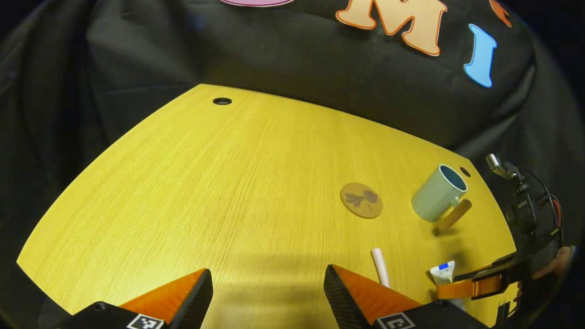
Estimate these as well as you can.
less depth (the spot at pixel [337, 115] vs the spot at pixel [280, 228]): spot at pixel [280, 228]
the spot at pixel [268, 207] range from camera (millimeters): 311
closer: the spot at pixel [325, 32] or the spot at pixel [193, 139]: spot at pixel [193, 139]
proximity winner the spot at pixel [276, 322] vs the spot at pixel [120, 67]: spot at pixel [276, 322]
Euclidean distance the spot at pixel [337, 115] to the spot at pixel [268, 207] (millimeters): 460
